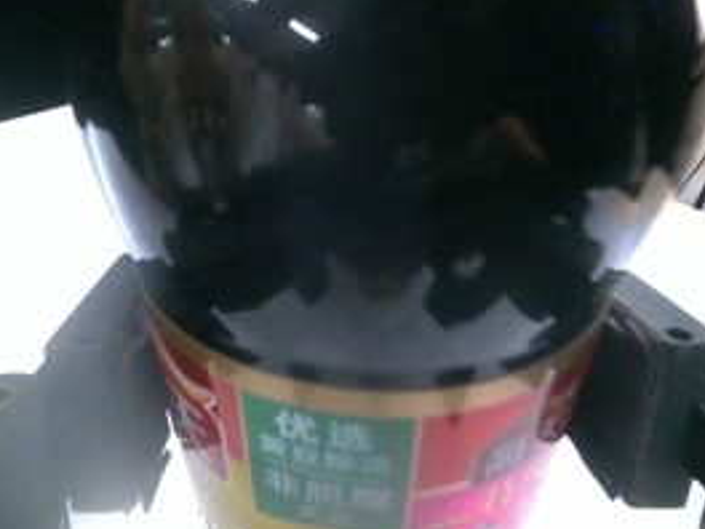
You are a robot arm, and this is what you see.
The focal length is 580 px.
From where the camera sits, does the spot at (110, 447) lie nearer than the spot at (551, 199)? Nope.
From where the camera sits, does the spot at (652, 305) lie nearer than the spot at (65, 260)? Yep.
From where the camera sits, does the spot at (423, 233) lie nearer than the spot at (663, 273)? Yep.
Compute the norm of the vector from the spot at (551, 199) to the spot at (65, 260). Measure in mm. 277 mm.
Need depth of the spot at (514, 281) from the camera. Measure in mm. 51 mm.
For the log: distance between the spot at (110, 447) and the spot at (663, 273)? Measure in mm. 282 mm.
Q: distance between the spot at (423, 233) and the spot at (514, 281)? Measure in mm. 10 mm.
